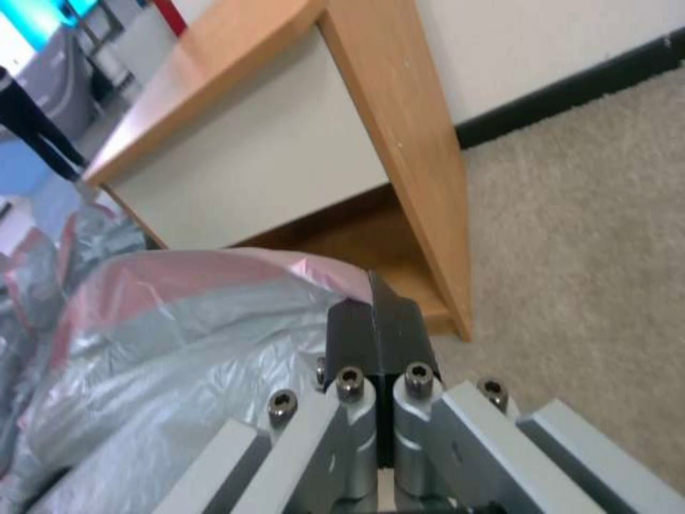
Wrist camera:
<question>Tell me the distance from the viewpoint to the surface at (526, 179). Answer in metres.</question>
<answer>0.663m</answer>
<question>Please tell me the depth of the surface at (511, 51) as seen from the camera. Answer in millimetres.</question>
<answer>652mm</answer>
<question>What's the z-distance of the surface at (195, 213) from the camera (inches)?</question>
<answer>19.5in</answer>
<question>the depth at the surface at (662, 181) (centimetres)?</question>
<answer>53.6cm</answer>
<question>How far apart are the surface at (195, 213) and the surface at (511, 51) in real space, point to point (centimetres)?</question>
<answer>60.1cm</answer>
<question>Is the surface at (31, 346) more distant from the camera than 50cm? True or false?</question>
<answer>true</answer>
